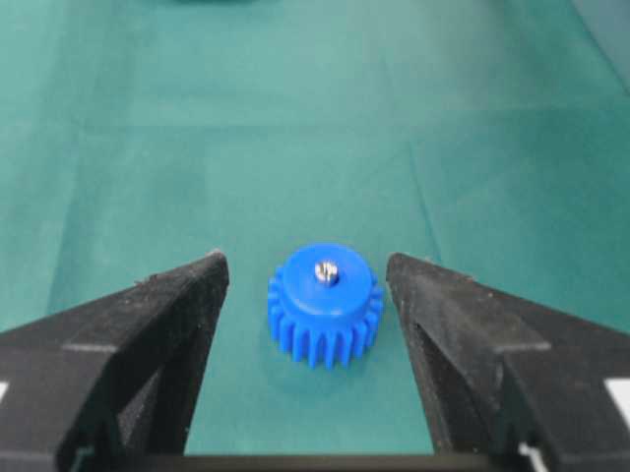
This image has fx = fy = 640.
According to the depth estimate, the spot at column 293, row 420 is 33.8cm from the camera.
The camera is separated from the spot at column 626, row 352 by 8.3cm.
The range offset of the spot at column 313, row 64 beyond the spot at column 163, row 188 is 9.8cm.
